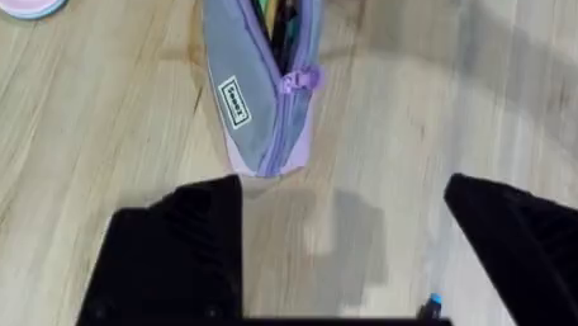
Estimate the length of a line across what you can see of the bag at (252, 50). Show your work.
Real size ≈ 9.1 cm
Endpoints: (207, 50), (317, 50)
Apparent size = 317 - 207 = 110 px
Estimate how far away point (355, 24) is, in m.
0.450
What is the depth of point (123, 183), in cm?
41.7
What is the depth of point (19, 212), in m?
0.411
